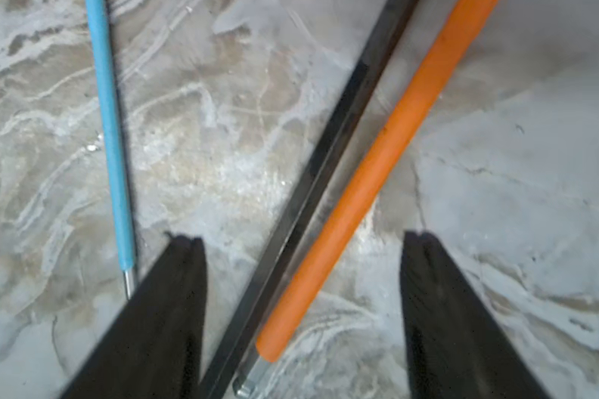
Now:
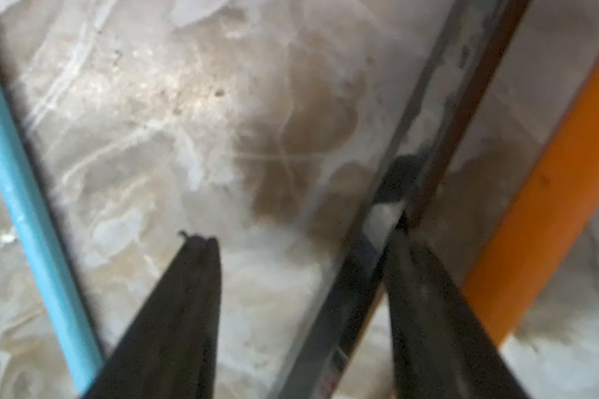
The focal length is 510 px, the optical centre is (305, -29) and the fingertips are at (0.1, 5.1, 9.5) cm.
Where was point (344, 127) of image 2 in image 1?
[293, 98]
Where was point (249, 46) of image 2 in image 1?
[250, 48]
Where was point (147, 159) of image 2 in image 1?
[184, 105]
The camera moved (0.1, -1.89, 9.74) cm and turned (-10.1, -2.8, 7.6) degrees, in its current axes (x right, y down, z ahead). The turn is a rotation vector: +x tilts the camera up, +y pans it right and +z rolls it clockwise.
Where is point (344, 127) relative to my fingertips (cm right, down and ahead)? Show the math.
Match in image 1: (293, 98)
Lens distortion: small
With the camera's turn undone = (293, 98) rotated by (10.1, 2.8, -7.6) degrees = (328, 5)
Shift in y = 5 - 127 = -122 px
Pixels from centre = 5 - (-29) = 34 px
Depth = (focal length × move down - pixels from centre × move ahead) / shift = (510 × (-1.89) - 34 × 9.74) / (-122) = (-963.9 - 331.16) / (-122) = -1295.06 / (-122) = 10.6 cm
Right of the camera ≈ 0.8 cm
Down from the camera ≈ 3.1 cm
From the fingertips = (right, down, depth) - fingertips = (0.8, 3.1, 10.6) - (0.1, 5.1, 9.5) = (0.7, -2.0, 1.1) cm
Would closing now pinch that exact spot? no
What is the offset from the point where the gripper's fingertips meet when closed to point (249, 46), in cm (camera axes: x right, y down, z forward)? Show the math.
Match in image 1: (250, 48)
Lens distortion: small
With the camera's turn undone = (250, 48) rotated by (10.1, 2.8, -7.6) degrees = (280, -38)
Shift in y = -38 - 46 = -84 px
Pixels from centre = -38 - (-29) = -9 px
Depth = (focal length × move down - pixels from centre × move ahead) / shift = (510 × (-1.89) - (-9) × 9.74) / (-84) = (-963.9 - (-87.66)) / (-84) = -876.24 / (-84) = 10.4 cm
Right of the camera = (x - centre x) × depth / focal length = (249 - 305) × 10.4 / 510 = -1.1 cm
Down from the camera = (y - centre y) × depth / focal length = (46 - (-29)) × 10.4 / 510 = 1.5 cm
From the fingertips = (right, down, depth) - fingertips = (-1.1, 1.5, 10.4) - (0.1, 5.1, 9.5) = (-1.2, -3.6, 0.9) cm
Would closing now pinch that exact spot? no
